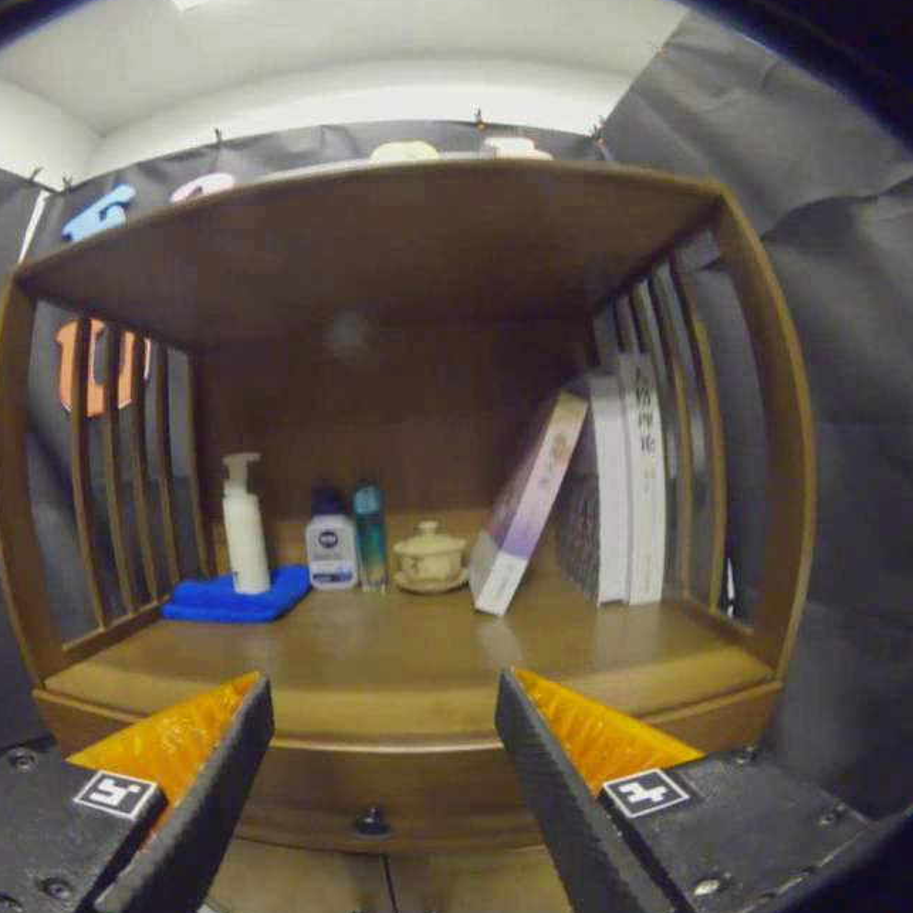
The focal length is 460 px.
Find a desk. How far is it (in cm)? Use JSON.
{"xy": [395, 669], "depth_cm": 32.2}
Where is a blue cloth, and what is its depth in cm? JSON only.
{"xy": [229, 604], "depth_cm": 44.3}
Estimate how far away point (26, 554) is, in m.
0.265
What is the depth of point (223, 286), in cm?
35.9
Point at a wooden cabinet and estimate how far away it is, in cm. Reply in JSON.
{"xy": [395, 247], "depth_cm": 32.1}
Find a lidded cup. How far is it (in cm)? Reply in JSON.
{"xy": [432, 560], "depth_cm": 48.8}
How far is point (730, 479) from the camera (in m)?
0.771
